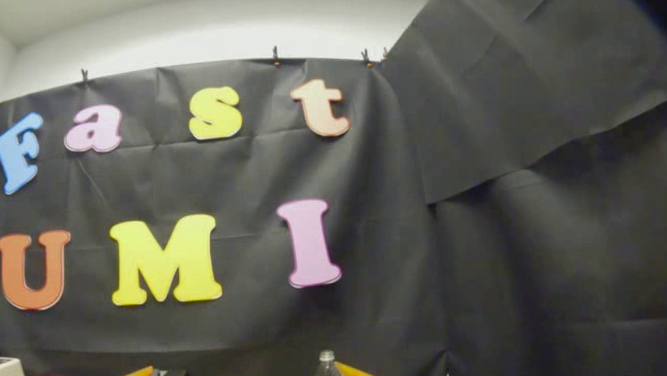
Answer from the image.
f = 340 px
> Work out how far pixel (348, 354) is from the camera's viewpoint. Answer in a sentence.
From the look of it, pixel (348, 354) is 921 millimetres from the camera.
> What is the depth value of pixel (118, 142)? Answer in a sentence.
Looking through the camera, pixel (118, 142) is about 997 millimetres away.
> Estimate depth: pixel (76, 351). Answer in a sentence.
Measured from the camera, pixel (76, 351) is 657 millimetres away.
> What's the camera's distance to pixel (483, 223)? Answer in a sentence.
Looking through the camera, pixel (483, 223) is about 926 millimetres away.
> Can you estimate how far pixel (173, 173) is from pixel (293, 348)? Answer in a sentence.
The distance separating pixel (293, 348) and pixel (173, 173) is roughly 770 millimetres.
